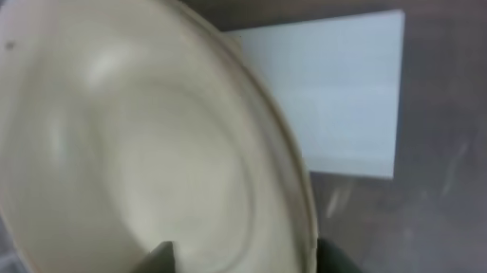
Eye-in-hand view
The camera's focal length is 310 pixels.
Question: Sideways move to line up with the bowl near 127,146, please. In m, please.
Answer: left by 0.07

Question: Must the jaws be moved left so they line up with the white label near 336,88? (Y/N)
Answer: N

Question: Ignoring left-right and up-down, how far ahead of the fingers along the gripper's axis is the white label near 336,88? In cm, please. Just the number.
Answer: 7

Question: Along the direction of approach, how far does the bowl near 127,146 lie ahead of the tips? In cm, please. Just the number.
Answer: 9

